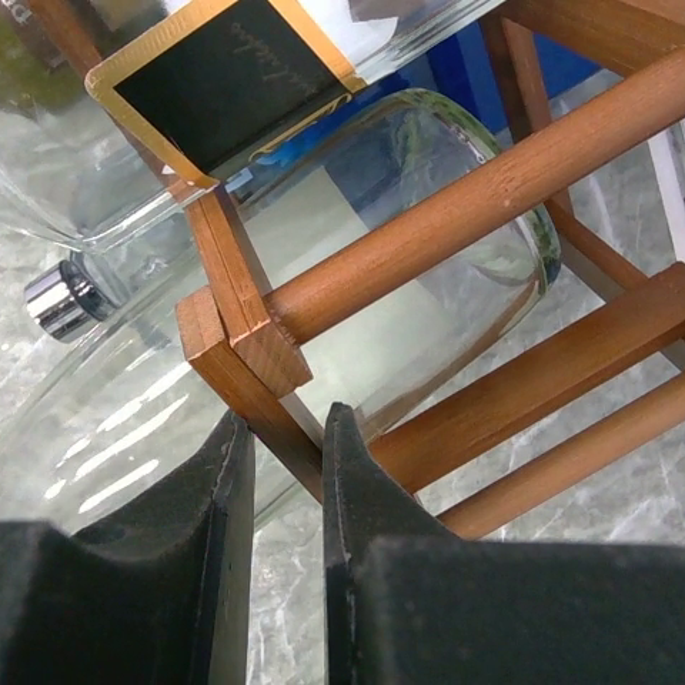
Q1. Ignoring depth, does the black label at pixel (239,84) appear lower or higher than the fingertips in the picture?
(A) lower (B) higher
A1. (B)

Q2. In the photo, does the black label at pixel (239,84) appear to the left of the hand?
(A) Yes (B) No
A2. (A)

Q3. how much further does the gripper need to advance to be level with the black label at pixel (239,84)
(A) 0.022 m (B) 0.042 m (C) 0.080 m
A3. (B)

